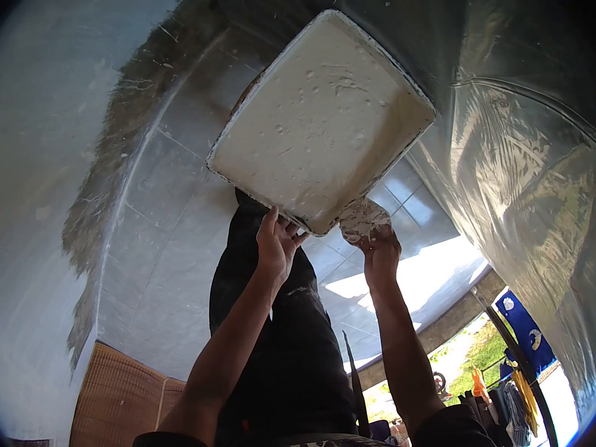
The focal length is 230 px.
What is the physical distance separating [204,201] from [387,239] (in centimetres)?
79.3

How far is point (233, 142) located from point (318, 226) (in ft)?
0.790

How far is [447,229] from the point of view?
1.167 m

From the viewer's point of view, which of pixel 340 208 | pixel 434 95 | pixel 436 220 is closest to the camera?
pixel 434 95

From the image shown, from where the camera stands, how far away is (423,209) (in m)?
1.101

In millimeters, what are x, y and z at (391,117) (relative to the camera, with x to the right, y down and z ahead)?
(185, -209, 390)

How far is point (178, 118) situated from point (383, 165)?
2.509ft

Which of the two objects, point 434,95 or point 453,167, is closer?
point 434,95

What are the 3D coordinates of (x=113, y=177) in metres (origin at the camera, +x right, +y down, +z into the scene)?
(-0.676, -0.175, 0.629)

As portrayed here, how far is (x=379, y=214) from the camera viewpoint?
42.5 centimetres

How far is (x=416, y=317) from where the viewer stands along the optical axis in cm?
160.9

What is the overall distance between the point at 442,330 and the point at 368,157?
1965mm

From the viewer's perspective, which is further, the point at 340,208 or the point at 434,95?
the point at 340,208

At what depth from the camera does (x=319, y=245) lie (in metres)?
1.142

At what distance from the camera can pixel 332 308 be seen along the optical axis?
55.17 inches

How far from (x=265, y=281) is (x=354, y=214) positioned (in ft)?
0.700

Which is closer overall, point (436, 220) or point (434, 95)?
point (434, 95)

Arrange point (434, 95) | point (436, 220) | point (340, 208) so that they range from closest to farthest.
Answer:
1. point (434, 95)
2. point (340, 208)
3. point (436, 220)

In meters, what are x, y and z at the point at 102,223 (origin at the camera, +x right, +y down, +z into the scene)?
(-0.858, -0.006, 0.733)

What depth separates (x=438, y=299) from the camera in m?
1.540

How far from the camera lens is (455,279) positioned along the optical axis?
1.518 metres

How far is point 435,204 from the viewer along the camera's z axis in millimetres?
1083

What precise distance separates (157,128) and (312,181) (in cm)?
74.1
